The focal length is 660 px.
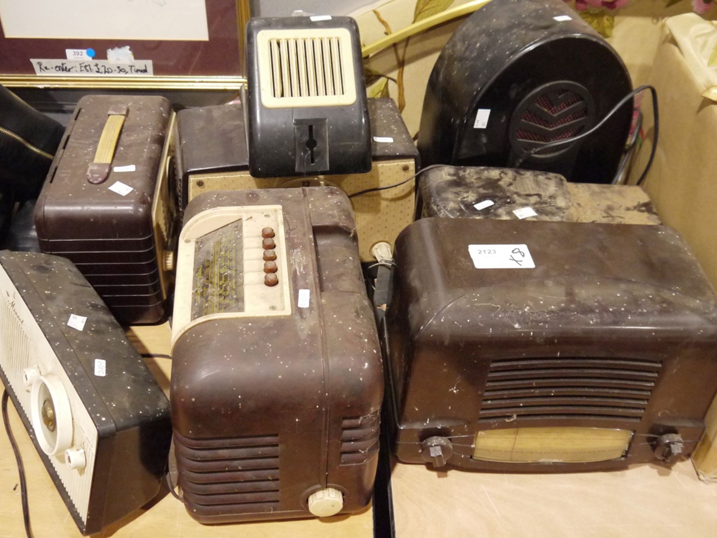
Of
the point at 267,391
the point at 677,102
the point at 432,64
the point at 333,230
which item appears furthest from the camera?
the point at 432,64

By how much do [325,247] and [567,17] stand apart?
668mm

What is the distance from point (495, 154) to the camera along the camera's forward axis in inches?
52.0

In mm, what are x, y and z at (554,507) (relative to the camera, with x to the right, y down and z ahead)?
(311, 378, 1043)

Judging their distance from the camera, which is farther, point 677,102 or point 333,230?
point 677,102

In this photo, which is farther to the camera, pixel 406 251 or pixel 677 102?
pixel 677 102

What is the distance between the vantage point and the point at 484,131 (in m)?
1.28

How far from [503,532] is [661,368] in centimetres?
34

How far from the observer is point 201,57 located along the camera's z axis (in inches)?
60.8

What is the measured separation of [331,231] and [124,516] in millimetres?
523

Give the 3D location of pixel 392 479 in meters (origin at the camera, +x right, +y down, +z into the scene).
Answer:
(0.06, 0.34, 1.06)

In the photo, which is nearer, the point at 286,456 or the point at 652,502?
the point at 286,456

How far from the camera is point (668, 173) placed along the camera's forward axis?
1267 mm

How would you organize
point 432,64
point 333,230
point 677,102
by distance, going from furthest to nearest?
1. point 432,64
2. point 677,102
3. point 333,230

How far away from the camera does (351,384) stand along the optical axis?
2.70 feet

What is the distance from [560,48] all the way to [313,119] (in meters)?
0.47

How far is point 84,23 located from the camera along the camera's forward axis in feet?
4.92

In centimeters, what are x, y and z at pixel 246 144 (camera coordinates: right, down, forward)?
(-21, -24, 126)

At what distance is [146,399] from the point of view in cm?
92

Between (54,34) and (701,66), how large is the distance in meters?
1.38

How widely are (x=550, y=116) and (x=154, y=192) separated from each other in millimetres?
767

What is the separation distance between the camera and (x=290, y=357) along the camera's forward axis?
0.82 m

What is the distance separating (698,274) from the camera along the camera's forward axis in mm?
1002
